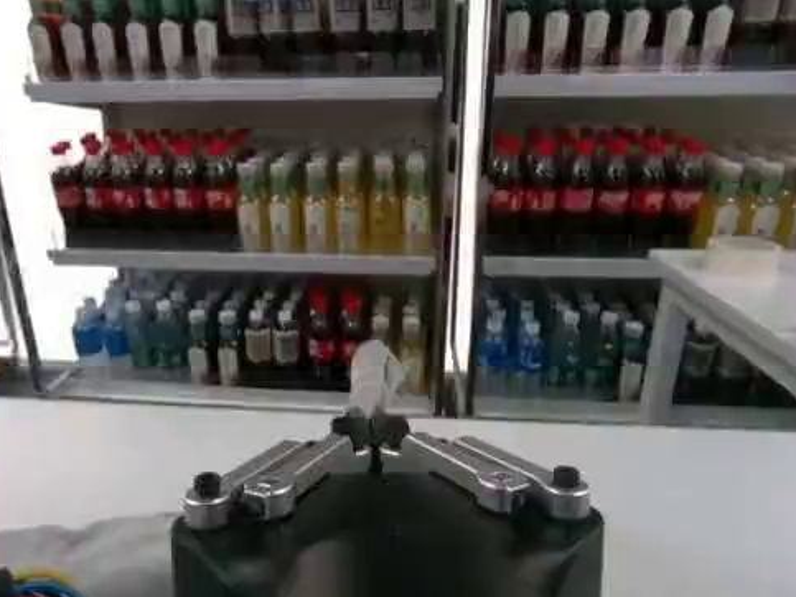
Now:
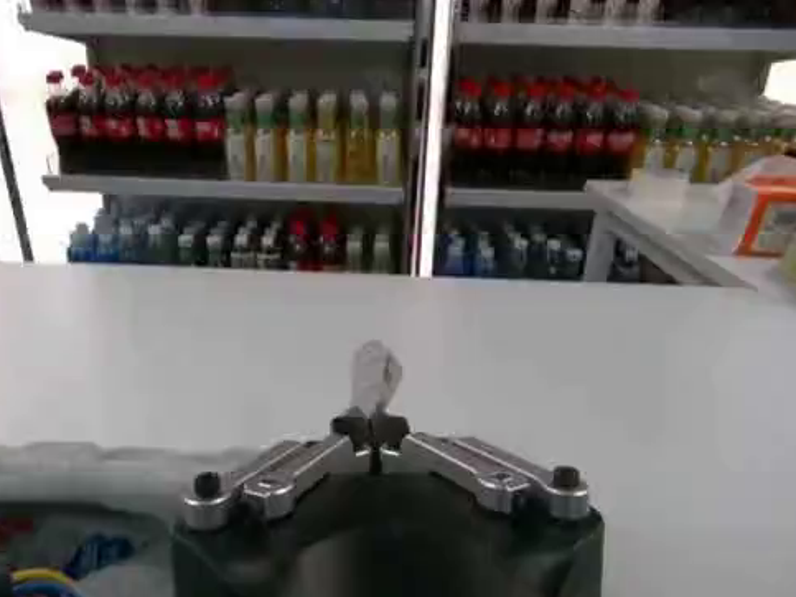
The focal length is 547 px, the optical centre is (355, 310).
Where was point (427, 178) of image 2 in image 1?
[462, 246]
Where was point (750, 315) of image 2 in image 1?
out of view
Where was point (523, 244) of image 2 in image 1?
[573, 317]
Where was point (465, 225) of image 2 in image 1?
[505, 293]
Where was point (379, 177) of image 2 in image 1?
[408, 245]
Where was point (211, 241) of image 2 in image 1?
[225, 316]
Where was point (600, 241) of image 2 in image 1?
[669, 322]
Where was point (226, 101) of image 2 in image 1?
[239, 167]
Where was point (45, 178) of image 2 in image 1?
[50, 253]
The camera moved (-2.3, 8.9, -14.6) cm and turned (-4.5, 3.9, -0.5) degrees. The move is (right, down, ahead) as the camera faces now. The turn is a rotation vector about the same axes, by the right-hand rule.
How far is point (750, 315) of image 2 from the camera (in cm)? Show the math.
Same point in image 1: out of view, so can't triangulate
Estimated depth ≈ 54.7 cm
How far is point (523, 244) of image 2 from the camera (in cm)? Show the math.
Same point in image 1: (573, 317)
Lens distortion: small
With the camera's turn undone = (573, 317) rotated by (4.5, -3.9, 0.5) degrees = (531, 276)
Parallax in y = 276 - 244 = 32 px
Pixels from centre = 276 - 310 = -34 px
Depth = (focal length × move down - pixels from centre × move ahead) / parallax = (547 × 8.9 - (-34) × (-14.6)) / 32 = (4868.3 - 496.4) / 32 = 4371.9 / 32 = 136.6 cm
